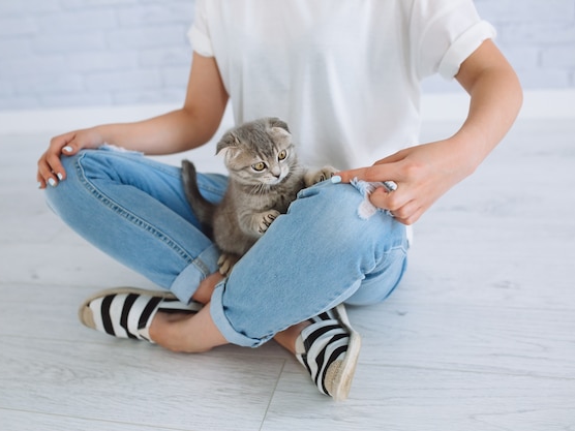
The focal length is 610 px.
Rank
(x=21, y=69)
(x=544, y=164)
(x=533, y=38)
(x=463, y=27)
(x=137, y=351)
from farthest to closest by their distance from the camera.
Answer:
(x=21, y=69), (x=533, y=38), (x=544, y=164), (x=137, y=351), (x=463, y=27)

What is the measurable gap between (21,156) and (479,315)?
2082 mm

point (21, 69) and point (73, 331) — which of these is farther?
point (21, 69)

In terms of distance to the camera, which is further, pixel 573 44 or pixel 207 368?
pixel 573 44

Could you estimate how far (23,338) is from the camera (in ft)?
4.33

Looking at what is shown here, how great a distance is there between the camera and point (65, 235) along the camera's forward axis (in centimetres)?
181

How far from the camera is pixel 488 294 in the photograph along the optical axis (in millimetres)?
1344

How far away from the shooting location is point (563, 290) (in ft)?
4.36

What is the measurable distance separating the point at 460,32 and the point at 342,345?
0.58 m

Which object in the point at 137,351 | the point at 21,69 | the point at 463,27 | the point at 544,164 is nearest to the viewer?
the point at 463,27

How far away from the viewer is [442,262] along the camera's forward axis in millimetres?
1494

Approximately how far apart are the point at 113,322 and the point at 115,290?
89mm

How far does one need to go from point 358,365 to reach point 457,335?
219mm

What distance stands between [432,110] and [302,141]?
1.44 metres

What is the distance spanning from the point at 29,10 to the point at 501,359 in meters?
2.52

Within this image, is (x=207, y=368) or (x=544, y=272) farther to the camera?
(x=544, y=272)

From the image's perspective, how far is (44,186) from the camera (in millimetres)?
1277

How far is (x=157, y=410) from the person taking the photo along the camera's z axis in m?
1.07

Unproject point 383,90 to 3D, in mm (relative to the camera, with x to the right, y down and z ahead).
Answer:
(190, -248, 1206)

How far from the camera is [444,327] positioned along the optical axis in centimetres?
124

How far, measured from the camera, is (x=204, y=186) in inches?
55.5

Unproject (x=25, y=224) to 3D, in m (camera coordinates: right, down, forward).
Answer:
(-0.83, 0.03, 1.91)

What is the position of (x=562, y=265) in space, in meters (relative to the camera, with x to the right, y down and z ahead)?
(0.64, 0.12, 1.43)
